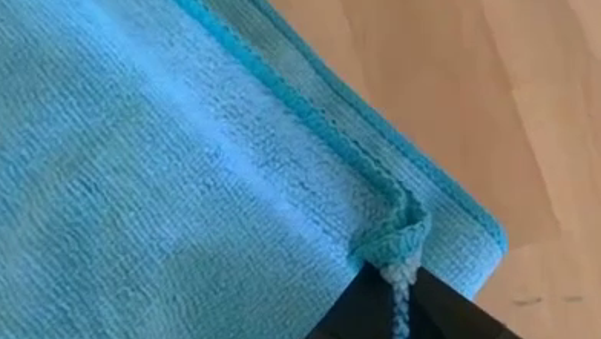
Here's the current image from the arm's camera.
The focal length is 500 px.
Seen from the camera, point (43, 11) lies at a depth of seventeen centimetres.
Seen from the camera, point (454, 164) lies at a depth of seventeen centimetres.
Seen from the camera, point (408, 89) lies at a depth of eighteen centimetres.
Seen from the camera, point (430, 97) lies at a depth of eighteen centimetres.
